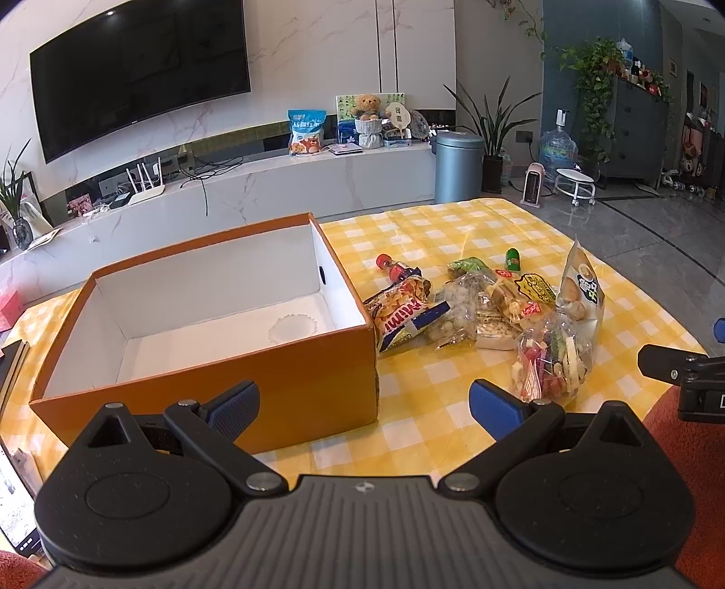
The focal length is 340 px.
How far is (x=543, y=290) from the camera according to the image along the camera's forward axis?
35.5cm

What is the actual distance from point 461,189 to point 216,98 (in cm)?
129.5

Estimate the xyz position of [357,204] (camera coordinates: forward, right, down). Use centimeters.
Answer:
(167.9, -2.9, -50.8)

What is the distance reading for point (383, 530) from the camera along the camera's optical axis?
47 mm

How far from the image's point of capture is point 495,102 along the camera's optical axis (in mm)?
1798

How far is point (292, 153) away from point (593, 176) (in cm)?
192.2

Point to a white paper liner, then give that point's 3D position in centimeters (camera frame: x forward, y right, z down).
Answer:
[292,325], at (38.9, -8.2, 2.5)

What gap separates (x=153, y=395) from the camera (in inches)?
7.61

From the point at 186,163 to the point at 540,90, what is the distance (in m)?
2.382

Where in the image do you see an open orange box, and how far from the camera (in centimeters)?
[290, 385], 23.4 centimeters

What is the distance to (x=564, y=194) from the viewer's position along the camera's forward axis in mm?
1957

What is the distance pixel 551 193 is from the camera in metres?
1.947

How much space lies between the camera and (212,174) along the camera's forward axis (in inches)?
57.52

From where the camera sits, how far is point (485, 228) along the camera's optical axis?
0.597 metres

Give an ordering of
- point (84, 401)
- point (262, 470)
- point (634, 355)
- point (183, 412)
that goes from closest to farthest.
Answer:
point (262, 470) → point (183, 412) → point (84, 401) → point (634, 355)

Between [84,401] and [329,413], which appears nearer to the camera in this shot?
[84,401]

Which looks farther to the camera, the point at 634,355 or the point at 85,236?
the point at 85,236

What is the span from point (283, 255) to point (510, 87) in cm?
226.8

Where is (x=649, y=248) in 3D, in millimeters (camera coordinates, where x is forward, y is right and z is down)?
(1365, 1607, -311)

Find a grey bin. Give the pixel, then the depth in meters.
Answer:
[458,168], 1.523 meters

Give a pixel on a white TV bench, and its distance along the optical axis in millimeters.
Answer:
[272,181], 1471 millimeters

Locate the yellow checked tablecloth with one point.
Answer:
(453, 227)
